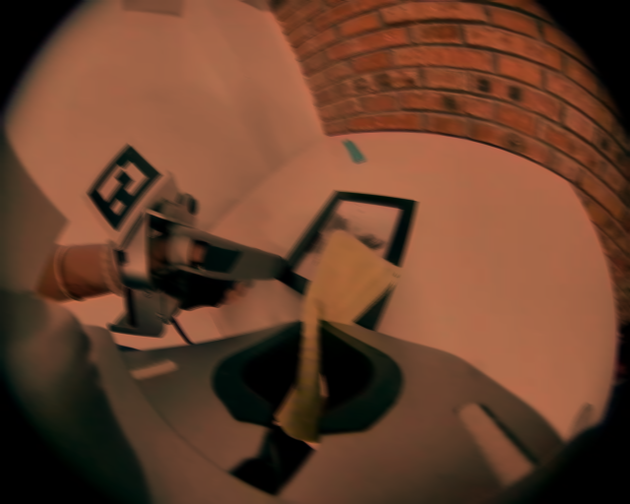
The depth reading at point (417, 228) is 14.4 cm.
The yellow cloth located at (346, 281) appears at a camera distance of 12.0 cm.
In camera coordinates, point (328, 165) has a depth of 30.7 cm.
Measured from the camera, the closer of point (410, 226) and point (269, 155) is point (410, 226).
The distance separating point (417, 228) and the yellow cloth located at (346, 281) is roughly 10.4 cm.
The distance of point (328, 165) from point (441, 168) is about 22.6 cm.
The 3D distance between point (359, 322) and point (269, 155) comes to 48.4 cm.
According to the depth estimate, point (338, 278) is 12.0 cm from the camera.
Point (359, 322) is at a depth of 11.9 cm.
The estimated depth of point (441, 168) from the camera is 18.5 cm.
